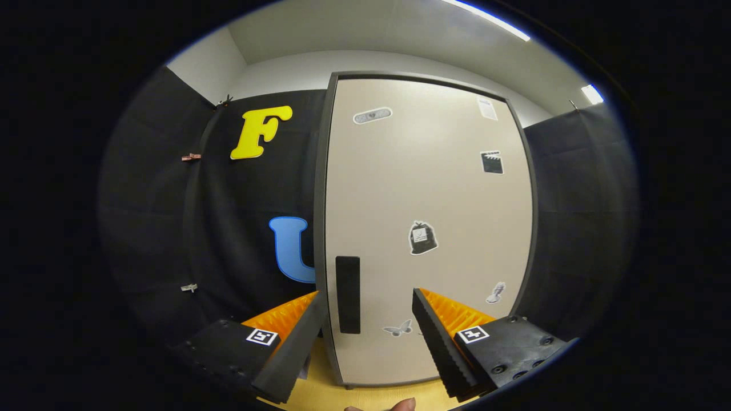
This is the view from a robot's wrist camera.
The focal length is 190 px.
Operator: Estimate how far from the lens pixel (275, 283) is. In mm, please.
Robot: Depth: 645 millimeters.
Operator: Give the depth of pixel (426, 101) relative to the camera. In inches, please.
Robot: About 10.0 inches.
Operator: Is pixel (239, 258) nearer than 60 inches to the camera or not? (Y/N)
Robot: Y
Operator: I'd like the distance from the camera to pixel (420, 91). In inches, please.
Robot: Somewhere near 10.1 inches.
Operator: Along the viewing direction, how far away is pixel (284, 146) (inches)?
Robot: Roughly 28.1 inches from the viewpoint.
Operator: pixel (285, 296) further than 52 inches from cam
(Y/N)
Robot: N
